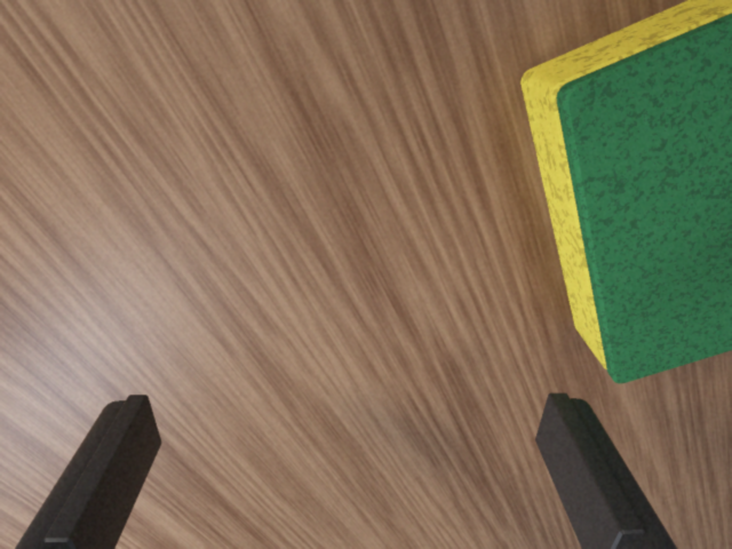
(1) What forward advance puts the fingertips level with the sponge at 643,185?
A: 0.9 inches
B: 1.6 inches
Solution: A: 0.9 inches
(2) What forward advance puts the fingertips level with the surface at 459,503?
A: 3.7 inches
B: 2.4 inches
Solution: B: 2.4 inches
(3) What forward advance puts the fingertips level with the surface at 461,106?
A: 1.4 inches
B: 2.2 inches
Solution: B: 2.2 inches
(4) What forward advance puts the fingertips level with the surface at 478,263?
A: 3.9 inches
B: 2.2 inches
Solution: B: 2.2 inches
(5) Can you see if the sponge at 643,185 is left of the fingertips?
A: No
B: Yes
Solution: A: No
